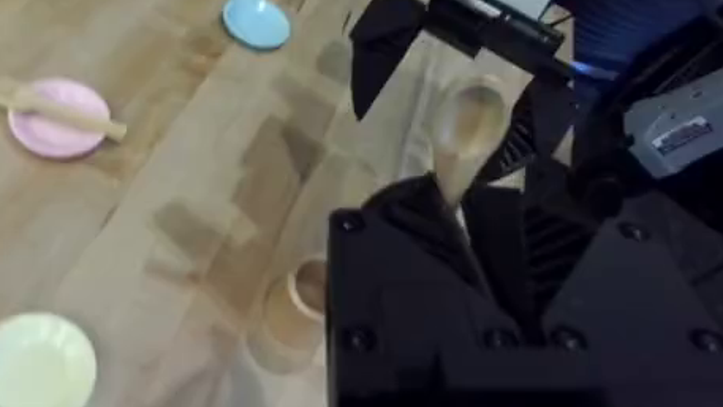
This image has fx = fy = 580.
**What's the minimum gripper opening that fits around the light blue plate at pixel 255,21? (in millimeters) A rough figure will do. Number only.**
80

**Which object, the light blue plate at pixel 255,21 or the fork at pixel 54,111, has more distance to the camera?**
light blue plate

